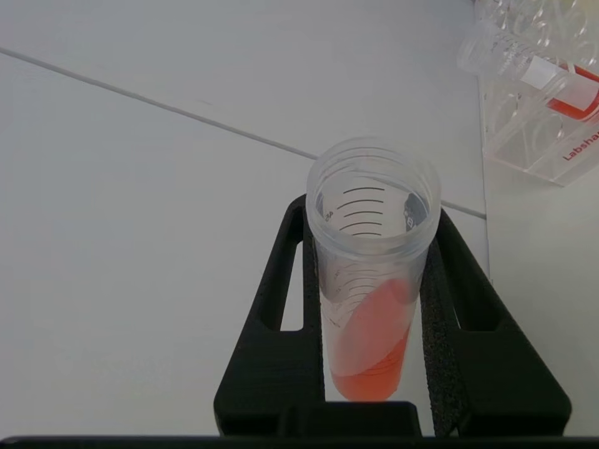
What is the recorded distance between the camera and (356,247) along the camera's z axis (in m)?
0.10

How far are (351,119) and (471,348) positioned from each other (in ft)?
1.16

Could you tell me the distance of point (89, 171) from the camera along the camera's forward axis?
0.32 meters

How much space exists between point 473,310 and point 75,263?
0.28m

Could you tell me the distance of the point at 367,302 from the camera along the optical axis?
0.366 feet

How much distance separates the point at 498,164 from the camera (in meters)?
0.39

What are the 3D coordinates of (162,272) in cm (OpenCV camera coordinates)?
(-9.9, 3.5, 30.2)

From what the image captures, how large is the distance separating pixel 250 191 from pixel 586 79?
0.25 m

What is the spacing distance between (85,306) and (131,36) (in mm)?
253

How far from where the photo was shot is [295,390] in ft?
0.23

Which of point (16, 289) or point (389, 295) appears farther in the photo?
point (16, 289)

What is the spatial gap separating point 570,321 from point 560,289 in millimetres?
24

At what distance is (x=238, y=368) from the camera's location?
73 millimetres

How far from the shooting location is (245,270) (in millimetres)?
311

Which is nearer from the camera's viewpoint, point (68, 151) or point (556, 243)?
point (556, 243)

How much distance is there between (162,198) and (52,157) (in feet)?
0.29

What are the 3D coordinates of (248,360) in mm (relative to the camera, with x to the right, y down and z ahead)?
(-9, 25, 75)

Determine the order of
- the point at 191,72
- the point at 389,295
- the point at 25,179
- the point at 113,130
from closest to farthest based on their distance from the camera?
1. the point at 389,295
2. the point at 25,179
3. the point at 113,130
4. the point at 191,72

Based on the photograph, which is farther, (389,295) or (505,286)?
(505,286)

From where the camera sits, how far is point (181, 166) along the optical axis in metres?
0.34

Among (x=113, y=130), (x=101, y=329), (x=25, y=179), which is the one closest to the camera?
(x=101, y=329)

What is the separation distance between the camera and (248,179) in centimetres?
35.0

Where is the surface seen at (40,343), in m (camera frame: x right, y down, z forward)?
(-0.165, 0.076, 0.268)
